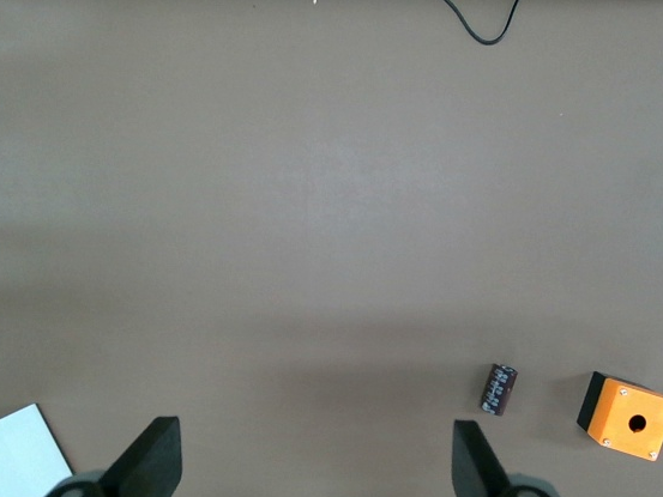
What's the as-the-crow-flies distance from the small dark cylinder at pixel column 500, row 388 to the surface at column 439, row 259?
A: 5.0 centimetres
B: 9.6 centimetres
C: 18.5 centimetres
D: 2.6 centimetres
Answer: C
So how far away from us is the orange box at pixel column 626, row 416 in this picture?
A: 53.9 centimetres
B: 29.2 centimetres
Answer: A
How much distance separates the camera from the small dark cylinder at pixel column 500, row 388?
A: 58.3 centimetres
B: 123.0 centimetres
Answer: A
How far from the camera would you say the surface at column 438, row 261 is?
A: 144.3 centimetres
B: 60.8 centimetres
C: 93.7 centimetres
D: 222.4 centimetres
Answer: B
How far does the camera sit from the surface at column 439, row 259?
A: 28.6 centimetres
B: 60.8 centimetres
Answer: B
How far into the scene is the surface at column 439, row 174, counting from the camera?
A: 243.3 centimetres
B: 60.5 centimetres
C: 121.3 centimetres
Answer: B
